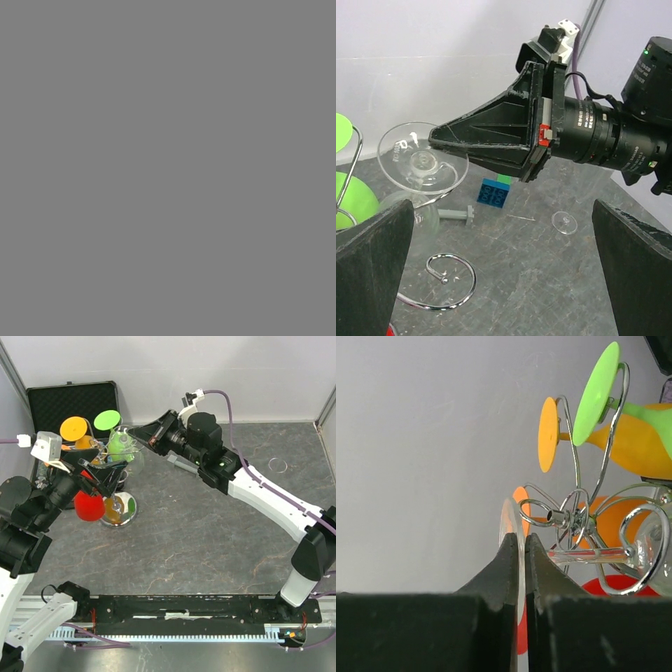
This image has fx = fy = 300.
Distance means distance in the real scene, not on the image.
The vector from the spot at pixel (444, 520) to the spot at pixel (393, 394) has a length of 26 cm.
Measured point to point, the spot at pixel (513, 540) and the spot at pixel (413, 503) are 53 cm apart.
Going straight from the spot at pixel (392, 437) to the spot at pixel (369, 546) covers 23 cm.
